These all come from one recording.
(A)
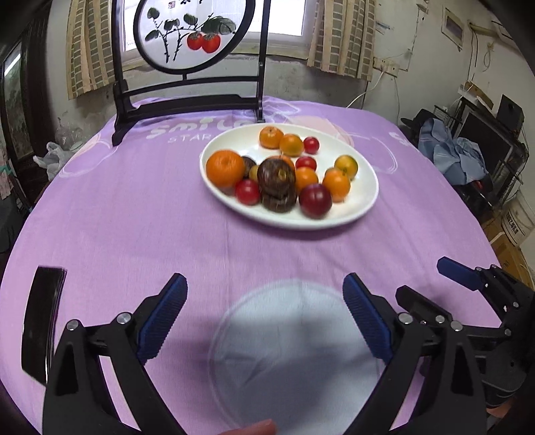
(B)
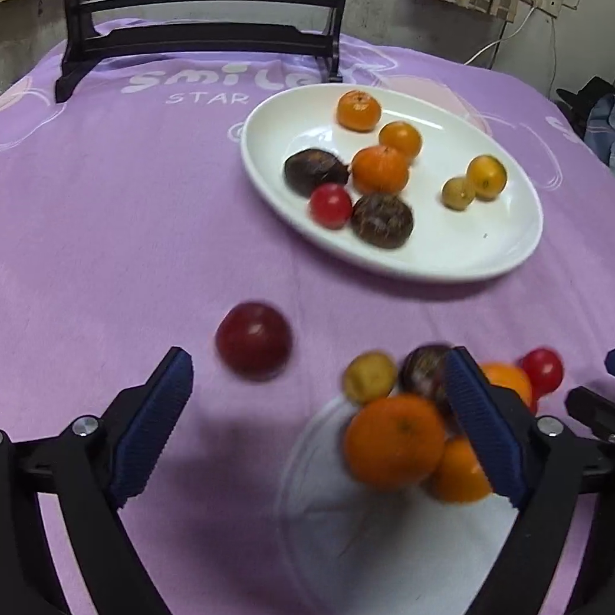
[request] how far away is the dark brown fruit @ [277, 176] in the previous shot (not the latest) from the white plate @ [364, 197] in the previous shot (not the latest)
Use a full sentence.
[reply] From the white plate @ [364, 197] in the previous shot (not the latest) to the dark brown fruit @ [277, 176] in the previous shot (not the latest) it is 12.8 cm.
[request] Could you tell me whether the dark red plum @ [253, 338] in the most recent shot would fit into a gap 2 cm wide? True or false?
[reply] False
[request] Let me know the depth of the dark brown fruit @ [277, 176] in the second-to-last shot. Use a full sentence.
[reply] The dark brown fruit @ [277, 176] in the second-to-last shot lies at roughly 21.4 cm from the camera.
